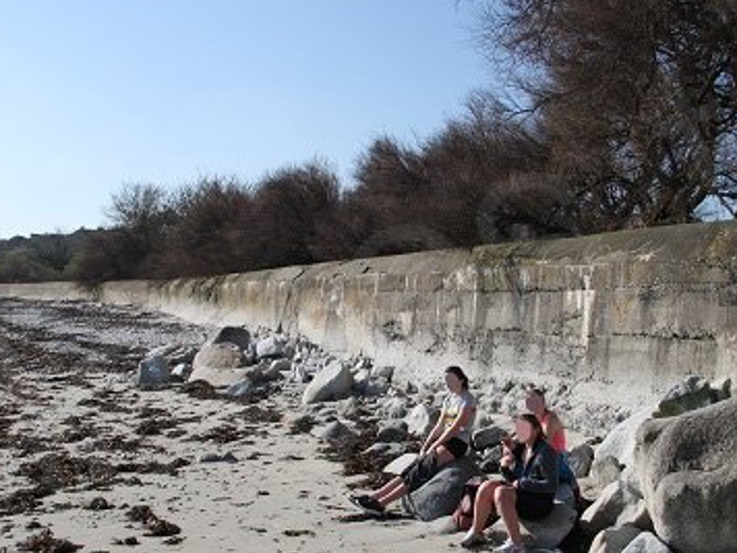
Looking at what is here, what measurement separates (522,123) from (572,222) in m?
1.84

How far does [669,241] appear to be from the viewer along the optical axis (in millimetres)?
7920

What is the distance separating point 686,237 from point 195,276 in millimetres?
22585

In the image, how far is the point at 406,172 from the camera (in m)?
19.4

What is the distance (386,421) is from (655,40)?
15.2 feet

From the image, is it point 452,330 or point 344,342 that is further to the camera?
point 344,342

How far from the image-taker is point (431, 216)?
15291 millimetres

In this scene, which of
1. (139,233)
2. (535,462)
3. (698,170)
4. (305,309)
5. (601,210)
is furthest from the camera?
(139,233)

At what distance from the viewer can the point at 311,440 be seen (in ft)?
29.9

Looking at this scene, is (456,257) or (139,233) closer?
(456,257)

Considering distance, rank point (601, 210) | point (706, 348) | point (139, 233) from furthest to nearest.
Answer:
point (139, 233) > point (601, 210) > point (706, 348)

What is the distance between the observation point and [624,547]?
194 inches

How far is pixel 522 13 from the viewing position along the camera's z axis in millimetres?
11285

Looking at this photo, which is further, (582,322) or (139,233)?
(139,233)

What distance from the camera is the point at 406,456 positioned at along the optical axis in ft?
23.7

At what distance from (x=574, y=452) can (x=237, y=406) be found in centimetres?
532

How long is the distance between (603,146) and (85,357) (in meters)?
10.4

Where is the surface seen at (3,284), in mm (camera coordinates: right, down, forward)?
(-20149, 482, 55035)

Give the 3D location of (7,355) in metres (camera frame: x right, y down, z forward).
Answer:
(-6.85, 1.50, 18.86)

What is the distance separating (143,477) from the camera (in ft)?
25.3

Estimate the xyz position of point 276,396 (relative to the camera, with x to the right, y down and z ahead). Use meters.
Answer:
(-1.11, 1.45, 11.89)

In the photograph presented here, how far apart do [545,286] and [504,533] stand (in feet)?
14.0

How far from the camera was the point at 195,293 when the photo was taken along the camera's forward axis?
86.0ft
